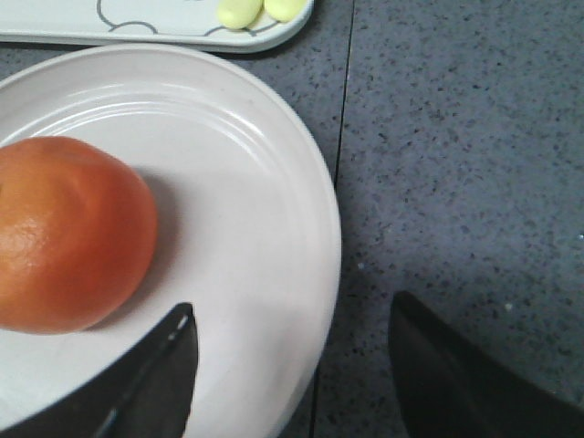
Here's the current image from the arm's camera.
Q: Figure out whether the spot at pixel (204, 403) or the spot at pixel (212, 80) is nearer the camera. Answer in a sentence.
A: Looking at the spot at pixel (212, 80) and the spot at pixel (204, 403), the camera sits closer to the spot at pixel (204, 403).
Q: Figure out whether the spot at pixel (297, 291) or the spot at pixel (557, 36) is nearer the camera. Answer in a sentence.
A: Looking at the spot at pixel (557, 36) and the spot at pixel (297, 291), the camera sits closer to the spot at pixel (297, 291).
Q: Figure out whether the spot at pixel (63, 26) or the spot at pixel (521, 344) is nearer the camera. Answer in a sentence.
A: Looking at the spot at pixel (521, 344) and the spot at pixel (63, 26), the camera sits closer to the spot at pixel (521, 344).
